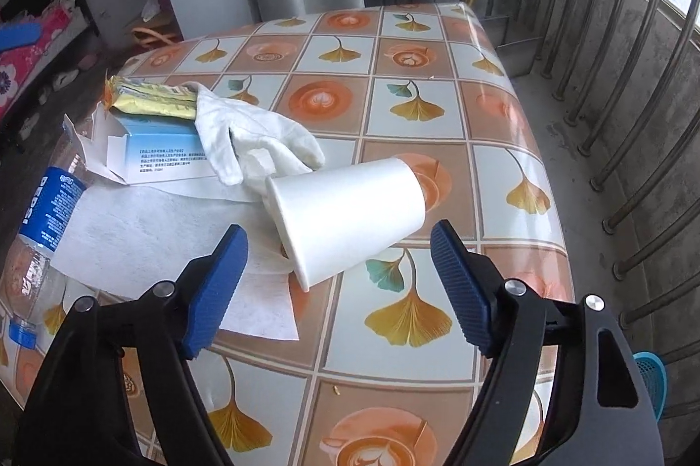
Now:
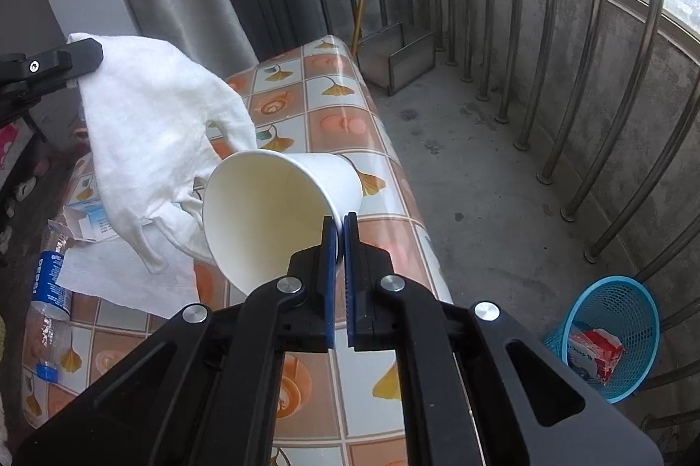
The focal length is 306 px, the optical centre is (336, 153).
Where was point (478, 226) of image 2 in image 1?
hidden
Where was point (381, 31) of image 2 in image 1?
[485, 19]
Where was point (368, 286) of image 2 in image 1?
on the gripper
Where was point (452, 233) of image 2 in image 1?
hidden
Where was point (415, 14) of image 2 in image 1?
[519, 13]
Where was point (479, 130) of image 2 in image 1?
[561, 154]
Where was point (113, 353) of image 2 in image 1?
hidden
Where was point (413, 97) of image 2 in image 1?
hidden
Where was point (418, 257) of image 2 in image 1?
hidden
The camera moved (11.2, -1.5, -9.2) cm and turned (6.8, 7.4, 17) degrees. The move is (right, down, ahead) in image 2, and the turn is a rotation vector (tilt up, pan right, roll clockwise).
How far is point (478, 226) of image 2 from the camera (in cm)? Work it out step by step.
Match in image 1: hidden, so can't triangulate
Estimated depth ≈ 74.8 cm
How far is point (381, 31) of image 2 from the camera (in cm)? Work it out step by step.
Match in image 1: (485, 19)
Lens distortion: too large to triangulate
Estimated depth ≈ 128.6 cm
